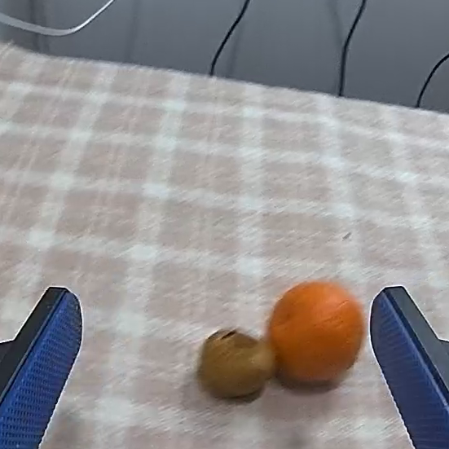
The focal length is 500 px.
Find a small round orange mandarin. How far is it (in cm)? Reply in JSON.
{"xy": [315, 333], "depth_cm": 17.1}
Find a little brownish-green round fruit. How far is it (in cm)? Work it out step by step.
Location: (234, 362)
Endpoints: (197, 360), (275, 370)
Size in pixels = √((275 - 197)² + (370 - 360)²) = 79 px
Physical size ≈ 2.8 cm
Depth = focal length × physical size / size in pixels = 500 × 2.8 / 79 = 17.7 cm
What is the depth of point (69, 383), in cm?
16.7
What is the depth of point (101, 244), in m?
0.220
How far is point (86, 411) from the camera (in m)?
0.160
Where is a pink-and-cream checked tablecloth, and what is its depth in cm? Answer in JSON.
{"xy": [106, 192], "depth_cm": 24.4}
